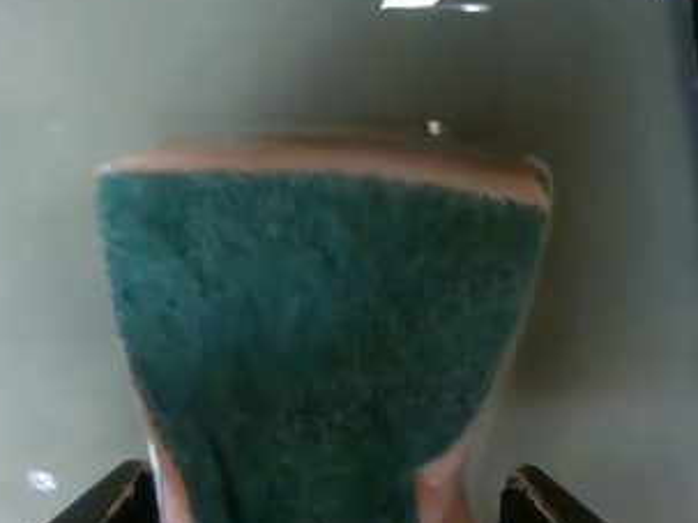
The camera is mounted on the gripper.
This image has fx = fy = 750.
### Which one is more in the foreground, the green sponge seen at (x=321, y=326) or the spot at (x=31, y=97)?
green sponge seen at (x=321, y=326)

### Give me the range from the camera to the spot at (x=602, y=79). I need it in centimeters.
10.4

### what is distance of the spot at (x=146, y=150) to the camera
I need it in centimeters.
11.0

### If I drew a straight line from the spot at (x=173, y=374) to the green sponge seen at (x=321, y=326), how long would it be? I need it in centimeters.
1.8

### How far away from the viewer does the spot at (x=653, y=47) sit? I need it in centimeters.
10.3

